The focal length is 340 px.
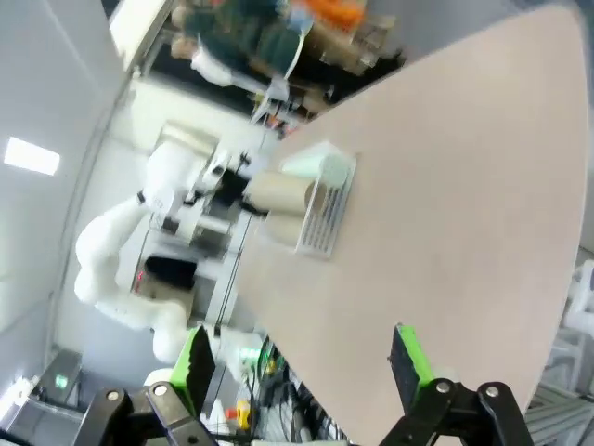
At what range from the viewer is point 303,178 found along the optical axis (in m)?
0.618

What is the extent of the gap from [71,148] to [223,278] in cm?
244.8

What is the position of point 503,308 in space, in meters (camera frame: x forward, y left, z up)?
(0.270, -0.192, -0.068)

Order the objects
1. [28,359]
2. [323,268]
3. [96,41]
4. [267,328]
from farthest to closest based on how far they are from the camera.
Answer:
[28,359] > [96,41] > [267,328] > [323,268]

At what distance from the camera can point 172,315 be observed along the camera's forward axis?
1.071m

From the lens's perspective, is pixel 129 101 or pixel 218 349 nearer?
pixel 218 349

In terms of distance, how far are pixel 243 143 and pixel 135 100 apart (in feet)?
5.078

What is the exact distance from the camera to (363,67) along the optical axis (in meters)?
2.387

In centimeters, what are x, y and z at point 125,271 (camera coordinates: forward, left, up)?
(385.7, 215.7, -46.7)

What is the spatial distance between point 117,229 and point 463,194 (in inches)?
33.19

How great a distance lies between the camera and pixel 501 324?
26.6cm

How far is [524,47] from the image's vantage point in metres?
0.298

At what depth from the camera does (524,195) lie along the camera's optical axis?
10.98 inches

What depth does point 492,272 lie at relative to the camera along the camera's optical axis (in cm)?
29.5

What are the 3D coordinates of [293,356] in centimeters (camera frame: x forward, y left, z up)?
(63.5, 0.8, -23.8)

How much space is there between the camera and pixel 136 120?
12.413 feet

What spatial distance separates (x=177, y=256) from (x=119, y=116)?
1959 mm

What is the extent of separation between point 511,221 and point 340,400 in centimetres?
33.7

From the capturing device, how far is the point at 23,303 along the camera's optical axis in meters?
2.511

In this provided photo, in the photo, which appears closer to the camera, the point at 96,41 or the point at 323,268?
the point at 323,268

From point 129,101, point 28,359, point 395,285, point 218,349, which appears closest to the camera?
point 395,285

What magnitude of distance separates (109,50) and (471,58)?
11.804 feet

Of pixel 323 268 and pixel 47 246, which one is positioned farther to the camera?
pixel 47 246
